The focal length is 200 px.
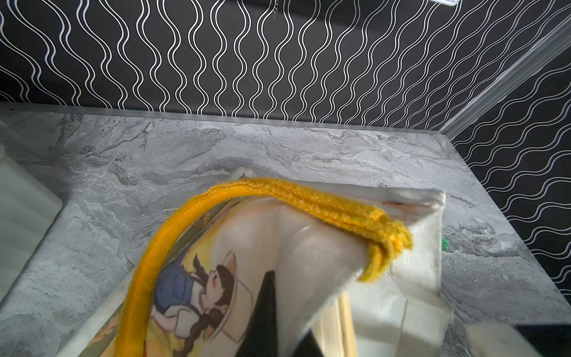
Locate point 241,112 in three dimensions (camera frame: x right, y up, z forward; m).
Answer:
(-0.099, 0.132, 0.499)

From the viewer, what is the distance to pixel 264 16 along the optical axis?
353 millimetres

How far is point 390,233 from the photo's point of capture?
76mm

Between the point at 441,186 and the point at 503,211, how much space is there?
21.6 cm

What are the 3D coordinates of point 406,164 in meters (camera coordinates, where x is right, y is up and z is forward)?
(0.334, 0.012, 0.533)

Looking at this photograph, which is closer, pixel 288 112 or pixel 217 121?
pixel 217 121

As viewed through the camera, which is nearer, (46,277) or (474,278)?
(46,277)

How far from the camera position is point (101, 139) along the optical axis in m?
0.374

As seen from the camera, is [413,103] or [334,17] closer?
[334,17]

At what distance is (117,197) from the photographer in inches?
12.91

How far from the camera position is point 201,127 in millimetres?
442

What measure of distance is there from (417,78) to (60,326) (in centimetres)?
77.4

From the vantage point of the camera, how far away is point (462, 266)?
0.406 meters

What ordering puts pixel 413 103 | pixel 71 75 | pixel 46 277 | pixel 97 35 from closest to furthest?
pixel 46 277 → pixel 97 35 → pixel 71 75 → pixel 413 103

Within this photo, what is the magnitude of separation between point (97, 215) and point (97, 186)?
0.169ft

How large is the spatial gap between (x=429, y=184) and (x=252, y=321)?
1.942 ft

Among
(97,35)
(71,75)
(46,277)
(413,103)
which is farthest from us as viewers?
(413,103)

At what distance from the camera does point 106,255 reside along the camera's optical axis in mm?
284

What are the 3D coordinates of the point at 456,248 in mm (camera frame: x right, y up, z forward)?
(374, -159, 425)

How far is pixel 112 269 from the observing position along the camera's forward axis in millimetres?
278

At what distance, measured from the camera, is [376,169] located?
497 mm

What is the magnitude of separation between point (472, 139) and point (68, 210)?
99.4 centimetres

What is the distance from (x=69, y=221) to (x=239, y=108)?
35.7 cm
